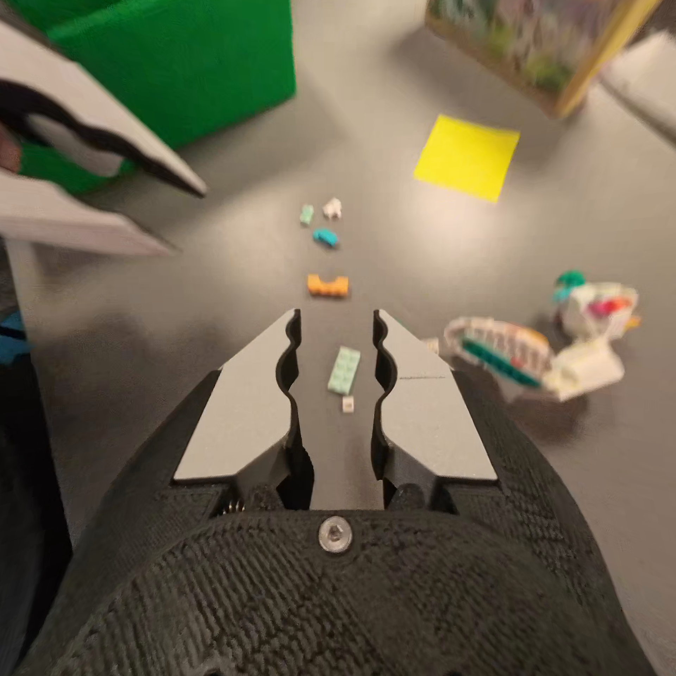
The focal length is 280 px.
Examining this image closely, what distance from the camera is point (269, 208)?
0.855 ft

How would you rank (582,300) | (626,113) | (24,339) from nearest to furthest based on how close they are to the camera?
(582,300) < (626,113) < (24,339)

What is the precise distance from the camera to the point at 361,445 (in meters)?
0.200

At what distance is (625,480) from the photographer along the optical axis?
18.6cm

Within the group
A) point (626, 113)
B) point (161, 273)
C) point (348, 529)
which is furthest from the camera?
point (626, 113)

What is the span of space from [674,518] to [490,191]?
26.7 cm

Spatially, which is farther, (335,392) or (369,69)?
(369,69)

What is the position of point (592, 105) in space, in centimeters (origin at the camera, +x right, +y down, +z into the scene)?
(24.8, -22.6, 27.6)

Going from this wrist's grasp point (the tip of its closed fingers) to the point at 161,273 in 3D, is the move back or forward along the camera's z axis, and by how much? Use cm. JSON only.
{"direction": "forward", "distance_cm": 9.3}

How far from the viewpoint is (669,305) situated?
0.712ft

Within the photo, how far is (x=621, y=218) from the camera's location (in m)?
0.240

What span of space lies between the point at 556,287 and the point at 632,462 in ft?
0.427

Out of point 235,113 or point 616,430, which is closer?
point 616,430

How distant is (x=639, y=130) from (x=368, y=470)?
39.2cm

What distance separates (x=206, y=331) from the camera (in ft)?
0.753

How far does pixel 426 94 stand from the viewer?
0.290 metres

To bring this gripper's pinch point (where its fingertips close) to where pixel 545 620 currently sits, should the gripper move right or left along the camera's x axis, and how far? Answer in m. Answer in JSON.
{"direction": "right", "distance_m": 0.030}

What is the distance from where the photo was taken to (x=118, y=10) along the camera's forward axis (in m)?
0.186

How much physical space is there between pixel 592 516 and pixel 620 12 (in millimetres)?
352

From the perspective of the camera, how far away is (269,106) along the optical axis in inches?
11.55

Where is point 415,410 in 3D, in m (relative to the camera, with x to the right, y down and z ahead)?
(0.022, 0.020, 0.079)

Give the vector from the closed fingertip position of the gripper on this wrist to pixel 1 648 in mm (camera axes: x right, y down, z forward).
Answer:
(-239, 235, 49)

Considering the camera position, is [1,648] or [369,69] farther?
[369,69]

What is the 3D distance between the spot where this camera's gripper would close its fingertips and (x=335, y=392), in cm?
7.9

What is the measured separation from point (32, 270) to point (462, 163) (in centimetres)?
40.1

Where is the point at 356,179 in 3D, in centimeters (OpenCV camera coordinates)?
(1.7, -14.9, 26.5)

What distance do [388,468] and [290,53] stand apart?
35.3 cm
